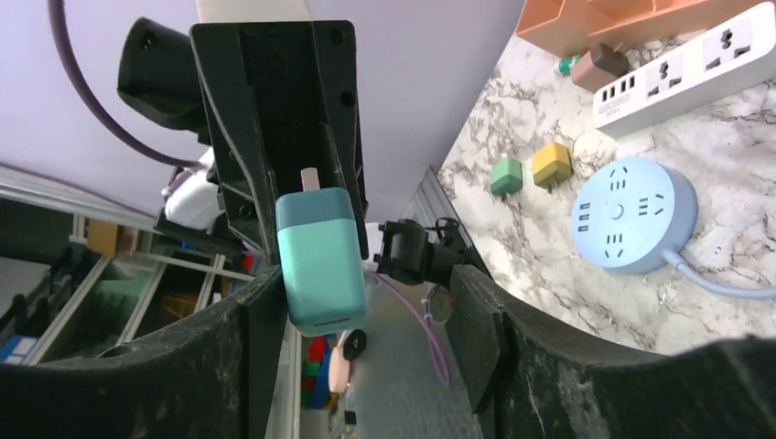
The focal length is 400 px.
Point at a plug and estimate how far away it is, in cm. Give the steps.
Location: (321, 261)
Edge pixels: (280, 257), (359, 244)
Apparent span = √((359 − 280)² + (257 − 244)²) = 80 px
Actual span ≈ 2.6 cm
Distance = focal length × actual span / apparent span = 400 × 2.6 / 80 = 13.0 cm
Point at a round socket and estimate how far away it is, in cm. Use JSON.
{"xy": [632, 215], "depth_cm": 35.4}
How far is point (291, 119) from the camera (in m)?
0.208
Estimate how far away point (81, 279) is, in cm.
238.6
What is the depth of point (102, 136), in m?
0.707
